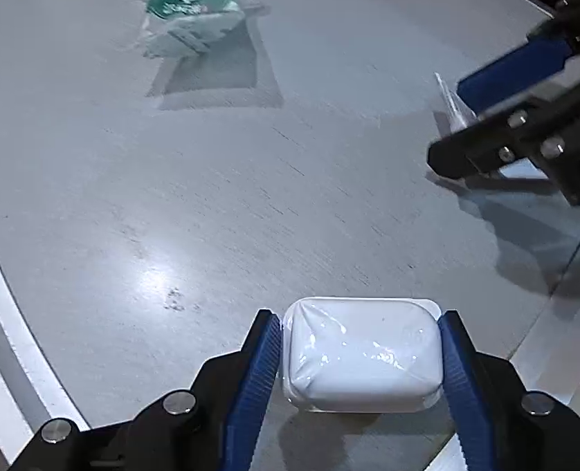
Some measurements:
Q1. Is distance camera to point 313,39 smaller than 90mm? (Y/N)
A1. N

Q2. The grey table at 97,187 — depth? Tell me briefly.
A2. The distance between the lens and the grey table at 97,187 is 173mm.

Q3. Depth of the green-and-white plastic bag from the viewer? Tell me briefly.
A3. From the viewpoint of this photo, the green-and-white plastic bag is 181mm away.

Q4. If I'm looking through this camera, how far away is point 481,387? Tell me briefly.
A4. From the lens, point 481,387 is about 79mm away.

